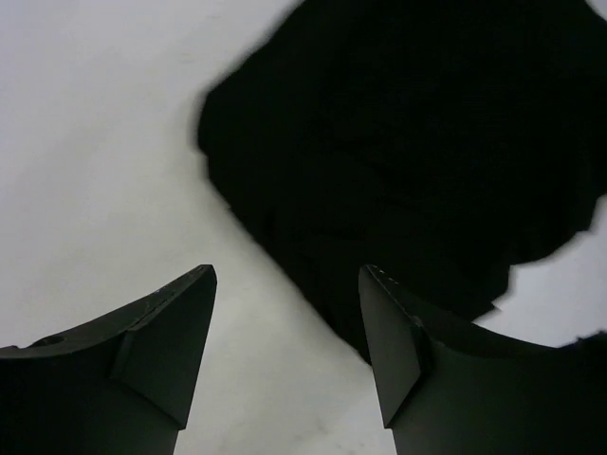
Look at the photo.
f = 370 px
Query: Between the spot at (528, 70) and the spot at (88, 145), which is nearer the lens?
Result: The spot at (528, 70)
Query: Between the spot at (151, 75) and the spot at (554, 142), which is nearer the lens?
Result: The spot at (554, 142)
Query: How far would I have to move to get from the spot at (88, 145) to the spot at (528, 70) in a straight line in mm?
Result: 368 millimetres
